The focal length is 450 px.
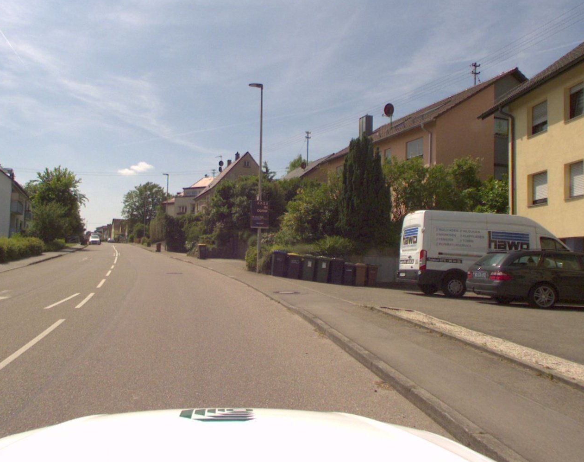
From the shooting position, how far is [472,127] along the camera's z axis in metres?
28.3

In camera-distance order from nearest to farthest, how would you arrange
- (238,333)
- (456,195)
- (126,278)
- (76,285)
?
1. (238,333)
2. (76,285)
3. (126,278)
4. (456,195)

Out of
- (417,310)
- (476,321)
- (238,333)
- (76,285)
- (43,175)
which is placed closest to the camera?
(238,333)

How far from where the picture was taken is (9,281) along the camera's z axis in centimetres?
1626

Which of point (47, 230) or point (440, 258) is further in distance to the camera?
point (47, 230)

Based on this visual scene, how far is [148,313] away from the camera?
944 cm

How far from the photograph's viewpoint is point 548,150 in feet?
63.1

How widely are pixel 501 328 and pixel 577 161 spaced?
1227 cm

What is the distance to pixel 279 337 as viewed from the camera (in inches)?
288

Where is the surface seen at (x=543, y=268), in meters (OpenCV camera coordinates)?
(6.06, 0.94, 12.57)

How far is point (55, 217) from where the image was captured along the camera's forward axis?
40.1 metres

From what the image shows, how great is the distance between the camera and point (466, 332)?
25.2ft

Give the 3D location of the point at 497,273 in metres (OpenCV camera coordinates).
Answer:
(5.03, 1.07, 12.61)

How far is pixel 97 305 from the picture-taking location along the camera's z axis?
417 inches

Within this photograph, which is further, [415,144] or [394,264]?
[415,144]

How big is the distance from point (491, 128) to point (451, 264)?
16736 mm

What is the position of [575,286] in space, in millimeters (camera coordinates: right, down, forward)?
(6759, 1357, 12560)

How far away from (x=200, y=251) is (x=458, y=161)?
670 inches

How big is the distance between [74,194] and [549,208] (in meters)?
46.1

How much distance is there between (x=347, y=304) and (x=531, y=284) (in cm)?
494

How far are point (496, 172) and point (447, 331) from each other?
933 inches

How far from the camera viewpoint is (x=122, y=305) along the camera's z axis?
1071cm

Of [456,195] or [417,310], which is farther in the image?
[456,195]
